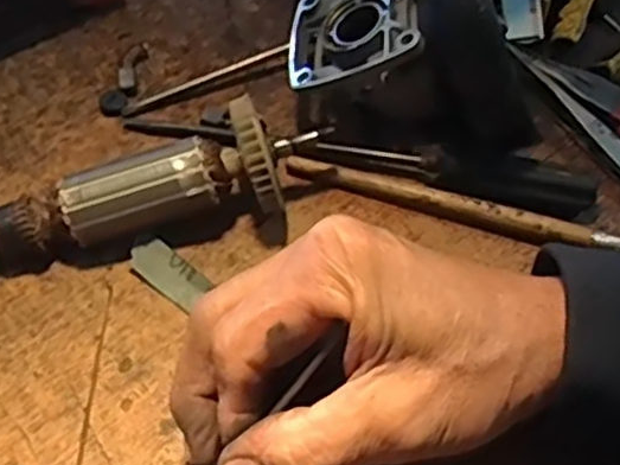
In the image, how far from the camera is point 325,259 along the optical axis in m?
0.24

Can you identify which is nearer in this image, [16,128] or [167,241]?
[167,241]

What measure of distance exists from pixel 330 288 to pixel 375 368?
0.03 meters

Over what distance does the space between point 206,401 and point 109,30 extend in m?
0.25

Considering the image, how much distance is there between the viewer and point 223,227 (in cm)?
35.7

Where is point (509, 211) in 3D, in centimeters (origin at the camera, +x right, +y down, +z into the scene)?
(8.9, -0.9, 34.1)

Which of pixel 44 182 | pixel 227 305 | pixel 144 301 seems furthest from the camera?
pixel 44 182

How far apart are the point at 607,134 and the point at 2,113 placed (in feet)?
0.97

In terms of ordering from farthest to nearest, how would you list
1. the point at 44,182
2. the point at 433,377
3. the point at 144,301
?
the point at 44,182
the point at 144,301
the point at 433,377

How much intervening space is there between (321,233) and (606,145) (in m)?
0.19

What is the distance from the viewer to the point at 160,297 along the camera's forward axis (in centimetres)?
33.8

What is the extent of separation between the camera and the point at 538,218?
0.34m

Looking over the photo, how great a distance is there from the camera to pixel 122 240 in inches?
13.53

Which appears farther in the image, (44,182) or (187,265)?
(44,182)

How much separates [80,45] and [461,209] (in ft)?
0.74

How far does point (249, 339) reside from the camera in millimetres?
243

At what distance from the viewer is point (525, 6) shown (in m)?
0.40

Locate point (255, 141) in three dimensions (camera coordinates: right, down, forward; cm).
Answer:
(-2.1, -3.7, 32.0)

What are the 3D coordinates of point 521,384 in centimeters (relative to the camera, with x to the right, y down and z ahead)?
(6.6, 4.8, 24.0)

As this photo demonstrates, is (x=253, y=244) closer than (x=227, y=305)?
No

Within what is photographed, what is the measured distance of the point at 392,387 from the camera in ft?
0.77

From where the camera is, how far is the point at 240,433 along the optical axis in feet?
0.84
